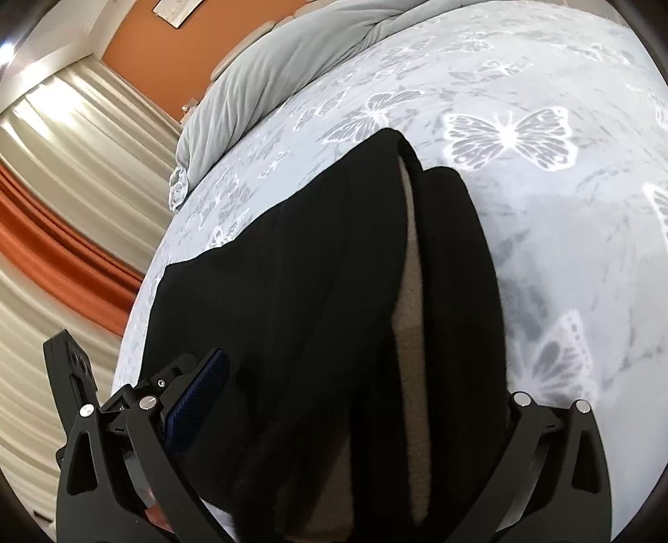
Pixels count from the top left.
What is the distance between the camera and point (337,117)?
[A] 35 millimetres
[B] 156 millimetres
[C] 74 millimetres
[D] 332 millimetres
=> [D]
What's the depth to point (526,320)?
[A] 43 millimetres
[B] 84 millimetres
[C] 162 millimetres
=> [B]
Please tell me the depth of point (244,73) as seen from the camera.
[A] 663 millimetres
[B] 1388 millimetres
=> [A]
Is the camera closer to point (130,220) than to point (403,313)?
[A] No
[B] Yes
=> [A]
